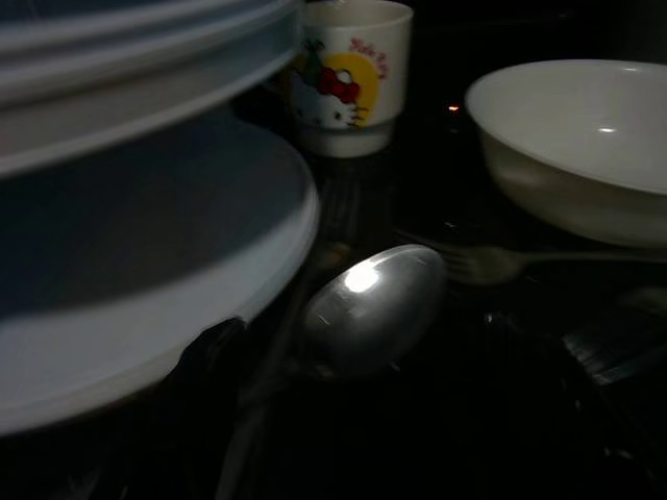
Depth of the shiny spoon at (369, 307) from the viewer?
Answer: 16.7 centimeters
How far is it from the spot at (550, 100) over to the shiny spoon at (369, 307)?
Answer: 19.9 centimeters
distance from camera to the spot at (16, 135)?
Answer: 8.7 centimeters
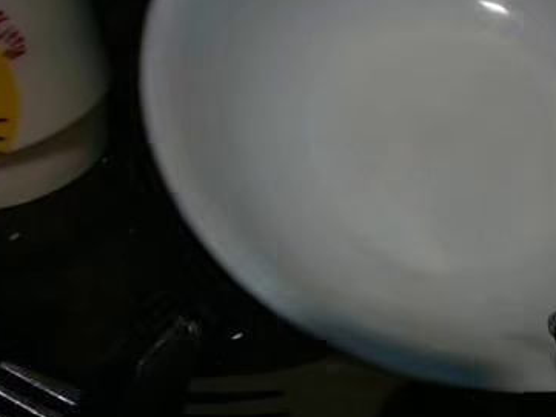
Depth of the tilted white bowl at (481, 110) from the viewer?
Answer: 17.0 centimeters
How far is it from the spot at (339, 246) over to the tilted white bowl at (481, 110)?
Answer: 5.9 centimeters
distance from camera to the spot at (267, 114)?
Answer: 16.5 centimeters
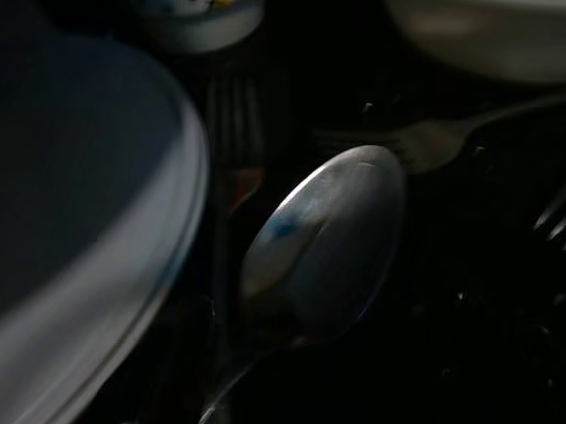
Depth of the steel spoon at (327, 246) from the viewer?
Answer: 12.2 centimeters
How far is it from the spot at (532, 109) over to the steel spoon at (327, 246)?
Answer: 11.1 centimeters
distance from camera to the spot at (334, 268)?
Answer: 12.3 centimeters
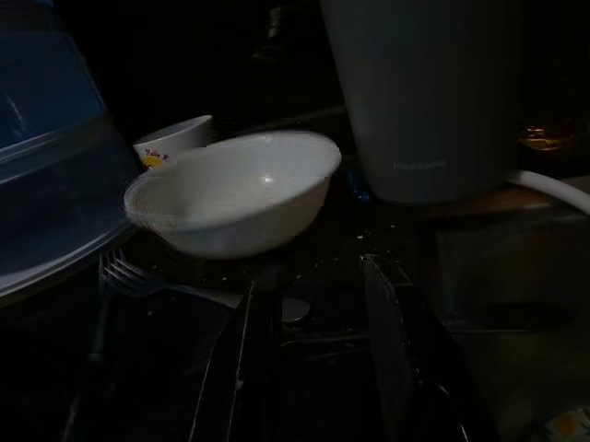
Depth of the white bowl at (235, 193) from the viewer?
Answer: 32.5 centimeters
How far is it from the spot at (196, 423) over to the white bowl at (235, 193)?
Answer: 27.4 centimeters
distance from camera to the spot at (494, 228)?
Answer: 26.5 centimeters
